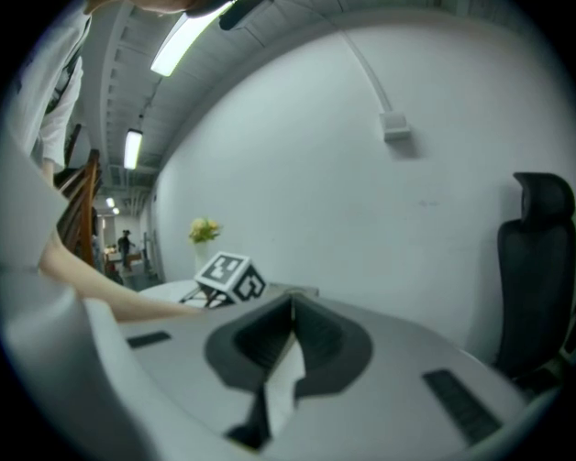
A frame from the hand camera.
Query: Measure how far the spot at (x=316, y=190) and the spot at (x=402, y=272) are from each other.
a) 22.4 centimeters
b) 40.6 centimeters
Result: b
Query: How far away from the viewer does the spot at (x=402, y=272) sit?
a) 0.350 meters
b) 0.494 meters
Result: a
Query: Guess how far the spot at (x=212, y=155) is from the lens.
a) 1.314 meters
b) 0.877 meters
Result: b
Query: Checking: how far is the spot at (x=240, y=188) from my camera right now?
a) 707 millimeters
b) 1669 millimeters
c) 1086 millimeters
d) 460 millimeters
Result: a
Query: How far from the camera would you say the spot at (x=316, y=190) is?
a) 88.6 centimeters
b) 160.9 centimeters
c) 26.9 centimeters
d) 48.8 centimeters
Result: d
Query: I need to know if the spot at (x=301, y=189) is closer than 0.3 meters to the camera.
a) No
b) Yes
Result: a
